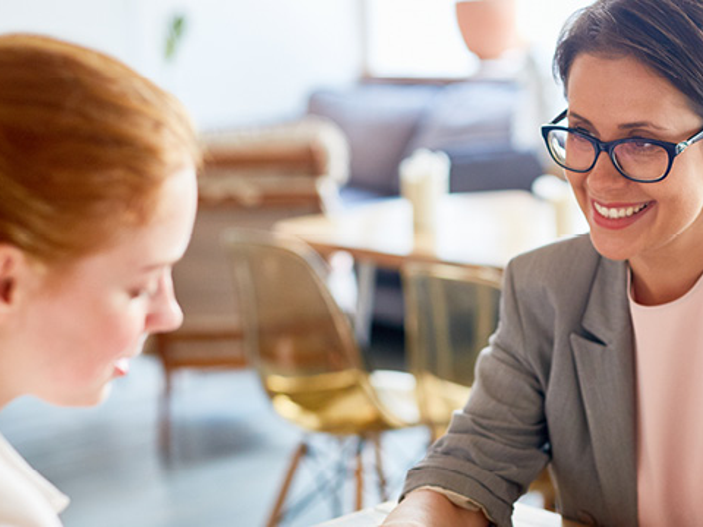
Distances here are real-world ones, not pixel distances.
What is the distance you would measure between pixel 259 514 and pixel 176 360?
0.89 m

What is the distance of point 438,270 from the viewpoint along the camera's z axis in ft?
8.09

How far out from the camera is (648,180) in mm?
1340

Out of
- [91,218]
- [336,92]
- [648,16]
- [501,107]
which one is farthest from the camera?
[336,92]

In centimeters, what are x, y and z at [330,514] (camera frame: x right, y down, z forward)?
(-6, 70, 334)

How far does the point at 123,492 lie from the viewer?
3.69 m

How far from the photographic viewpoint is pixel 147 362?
210 inches

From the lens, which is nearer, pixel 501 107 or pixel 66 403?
pixel 66 403

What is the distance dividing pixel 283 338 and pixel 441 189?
782mm

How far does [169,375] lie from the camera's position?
4141 millimetres

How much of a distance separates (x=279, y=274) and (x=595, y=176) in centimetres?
156

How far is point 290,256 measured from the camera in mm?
2784

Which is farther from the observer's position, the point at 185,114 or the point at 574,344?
the point at 574,344

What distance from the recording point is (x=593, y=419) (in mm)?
1452

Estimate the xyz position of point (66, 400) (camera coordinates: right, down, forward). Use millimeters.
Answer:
(-203, 98, 873)

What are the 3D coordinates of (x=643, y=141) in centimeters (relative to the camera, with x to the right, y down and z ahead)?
(33, -14, 132)

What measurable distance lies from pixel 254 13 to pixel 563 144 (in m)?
6.47

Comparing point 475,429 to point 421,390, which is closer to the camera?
point 475,429

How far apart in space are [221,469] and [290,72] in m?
4.60

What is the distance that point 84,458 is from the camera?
4044 millimetres

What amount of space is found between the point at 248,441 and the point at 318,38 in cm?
448

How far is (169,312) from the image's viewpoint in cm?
89

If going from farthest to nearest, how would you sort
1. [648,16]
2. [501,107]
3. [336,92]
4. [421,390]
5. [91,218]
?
1. [336,92]
2. [501,107]
3. [421,390]
4. [648,16]
5. [91,218]
